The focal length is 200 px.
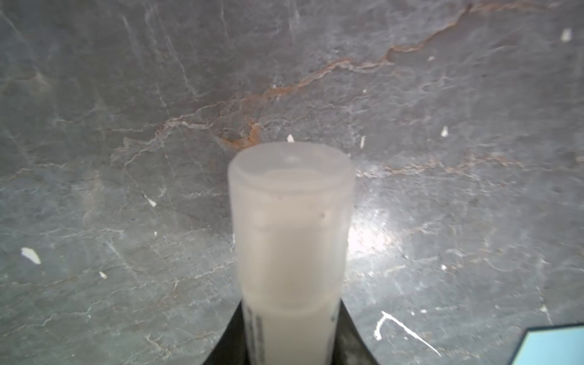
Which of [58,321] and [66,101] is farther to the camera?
[58,321]

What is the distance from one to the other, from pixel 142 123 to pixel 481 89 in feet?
0.492

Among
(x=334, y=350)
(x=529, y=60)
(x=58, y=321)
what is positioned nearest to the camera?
(x=334, y=350)

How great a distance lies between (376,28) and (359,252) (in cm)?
10.3

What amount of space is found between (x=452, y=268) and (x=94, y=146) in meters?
0.200

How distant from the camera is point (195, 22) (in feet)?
0.252

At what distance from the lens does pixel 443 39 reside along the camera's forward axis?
83mm

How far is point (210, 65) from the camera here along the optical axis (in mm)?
82

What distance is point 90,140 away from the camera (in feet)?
0.290

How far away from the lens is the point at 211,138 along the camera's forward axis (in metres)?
0.091

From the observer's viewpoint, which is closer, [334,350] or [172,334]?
[334,350]

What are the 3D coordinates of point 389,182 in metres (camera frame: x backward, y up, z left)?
(-0.103, -0.005, -0.049)

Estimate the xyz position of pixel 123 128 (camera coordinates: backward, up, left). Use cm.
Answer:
(-8.8, 1.8, 7.3)

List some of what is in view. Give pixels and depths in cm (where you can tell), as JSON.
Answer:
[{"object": "cloudy white tube", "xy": [289, 240]}, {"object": "light blue envelope", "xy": [553, 346]}, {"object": "grey stone floor", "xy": [126, 126], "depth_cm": 8.7}]

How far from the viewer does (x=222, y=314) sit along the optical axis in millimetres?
126

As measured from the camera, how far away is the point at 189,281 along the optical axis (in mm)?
116

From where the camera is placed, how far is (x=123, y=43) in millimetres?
78

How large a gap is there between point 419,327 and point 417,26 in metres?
0.169
